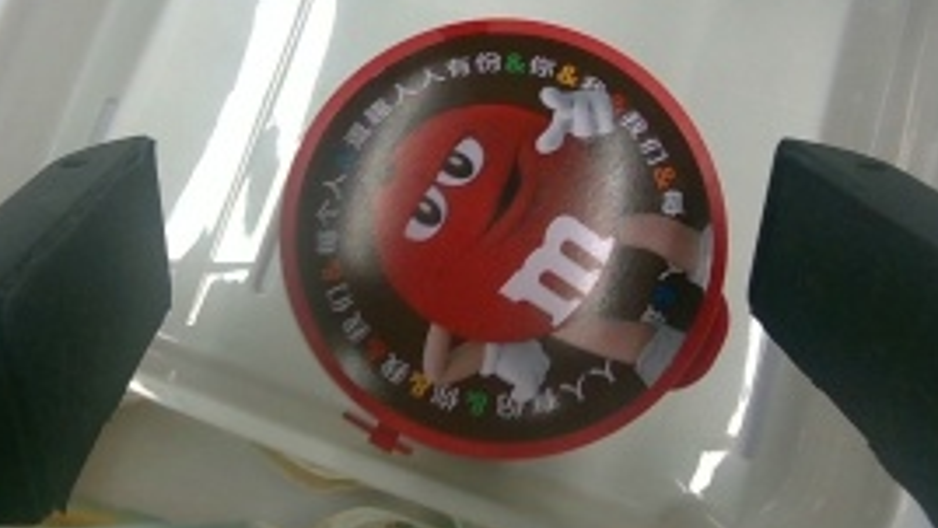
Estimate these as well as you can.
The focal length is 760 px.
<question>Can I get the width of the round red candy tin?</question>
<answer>Roughly 64 mm.</answer>
